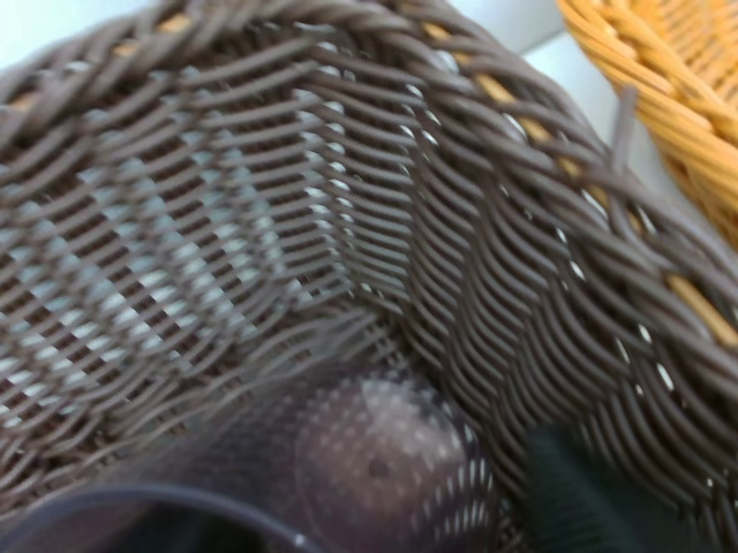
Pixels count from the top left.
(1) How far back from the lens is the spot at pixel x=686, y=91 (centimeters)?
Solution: 16.5 cm
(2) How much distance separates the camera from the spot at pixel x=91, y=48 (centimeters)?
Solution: 15.4 cm
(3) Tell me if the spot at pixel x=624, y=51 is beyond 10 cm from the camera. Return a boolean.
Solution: True
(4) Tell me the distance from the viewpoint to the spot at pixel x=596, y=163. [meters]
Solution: 0.126 m
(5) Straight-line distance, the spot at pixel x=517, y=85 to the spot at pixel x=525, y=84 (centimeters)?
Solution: 0.2 cm
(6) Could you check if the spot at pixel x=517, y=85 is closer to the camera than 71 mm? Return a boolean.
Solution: False
